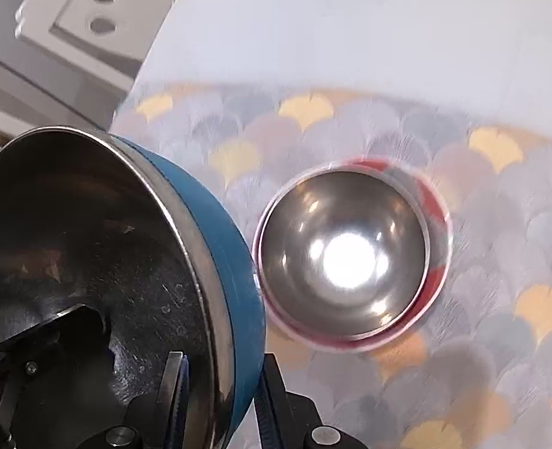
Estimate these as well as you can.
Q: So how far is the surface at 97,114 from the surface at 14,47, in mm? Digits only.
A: 368
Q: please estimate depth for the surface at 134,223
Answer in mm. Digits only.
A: 135
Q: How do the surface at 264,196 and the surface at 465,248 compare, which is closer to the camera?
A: surface at 465,248
